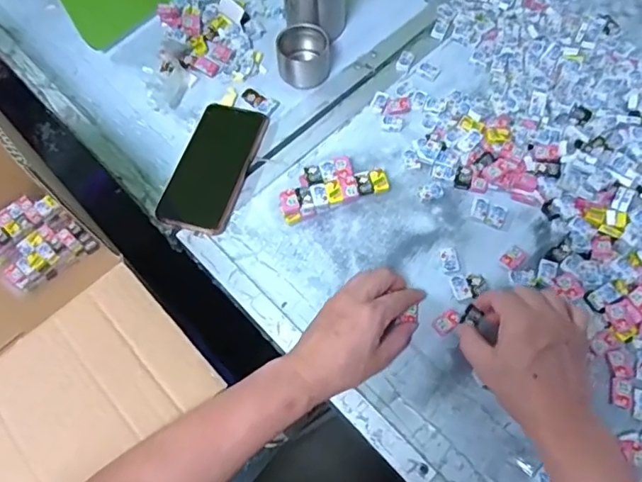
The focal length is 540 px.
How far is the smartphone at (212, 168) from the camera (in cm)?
62.1
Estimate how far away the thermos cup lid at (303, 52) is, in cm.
65.7
